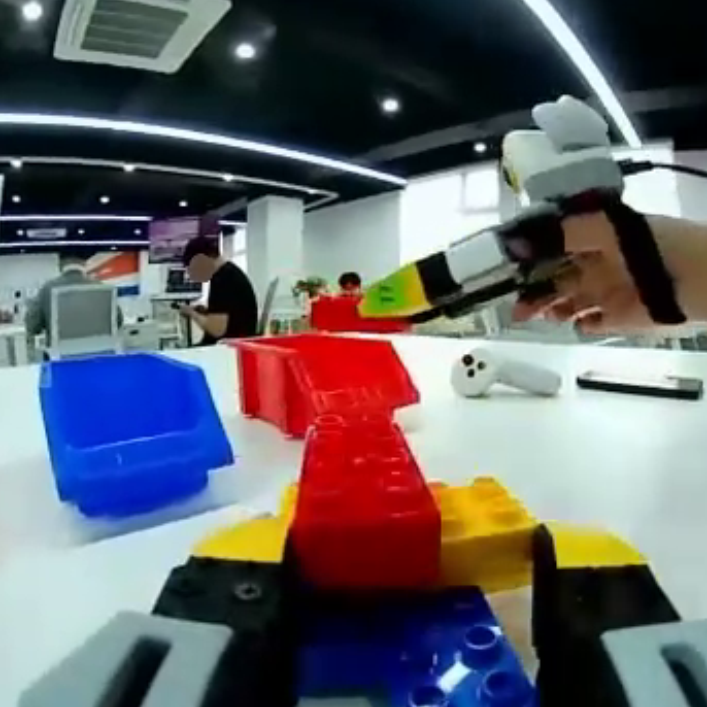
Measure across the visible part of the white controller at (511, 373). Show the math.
Real size ≈ 12.2 cm
Edges: (452, 373), (555, 373)
Apparent size = 555 - 452 = 103 px
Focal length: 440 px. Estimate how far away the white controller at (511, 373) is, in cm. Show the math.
Distance from the camera = focal length * real size / apparent size = 440 * 12.2 / 103 = 52.1 cm
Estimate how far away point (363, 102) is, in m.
3.659
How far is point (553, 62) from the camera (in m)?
2.948
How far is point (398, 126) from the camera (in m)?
4.281
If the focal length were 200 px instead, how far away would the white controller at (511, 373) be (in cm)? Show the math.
Distance from the camera = focal length * real size / apparent size = 200 * 12.2 / 103 = 23.7 cm
